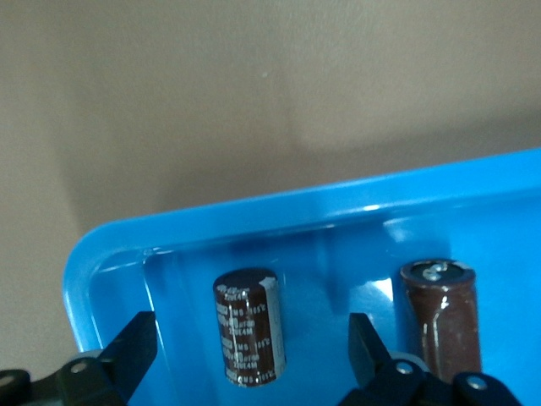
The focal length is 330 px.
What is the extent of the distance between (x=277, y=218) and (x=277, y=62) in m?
0.073

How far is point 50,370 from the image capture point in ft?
0.643

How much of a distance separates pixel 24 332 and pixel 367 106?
230 mm

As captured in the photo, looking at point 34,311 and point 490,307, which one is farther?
point 34,311

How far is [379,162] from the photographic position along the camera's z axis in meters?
0.151

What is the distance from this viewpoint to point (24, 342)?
19.4 centimetres

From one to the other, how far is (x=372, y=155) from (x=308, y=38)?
0.059 meters

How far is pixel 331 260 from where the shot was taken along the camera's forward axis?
161 millimetres

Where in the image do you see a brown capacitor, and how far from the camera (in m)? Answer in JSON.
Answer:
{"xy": [248, 327], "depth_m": 0.141}

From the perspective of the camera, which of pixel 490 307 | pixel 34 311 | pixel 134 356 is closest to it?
pixel 134 356

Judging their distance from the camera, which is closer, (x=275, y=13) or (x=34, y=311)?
(x=275, y=13)

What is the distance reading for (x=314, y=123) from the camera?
0.151 m

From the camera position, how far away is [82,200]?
17.2cm

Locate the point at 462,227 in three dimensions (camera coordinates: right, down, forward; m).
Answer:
(0.088, 0.009, 0.150)

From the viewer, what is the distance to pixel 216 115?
156 millimetres

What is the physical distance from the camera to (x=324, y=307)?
0.166m

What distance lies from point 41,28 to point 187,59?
74mm

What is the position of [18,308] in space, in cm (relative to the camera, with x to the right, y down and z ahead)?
(-14.9, 6.0, 19.0)
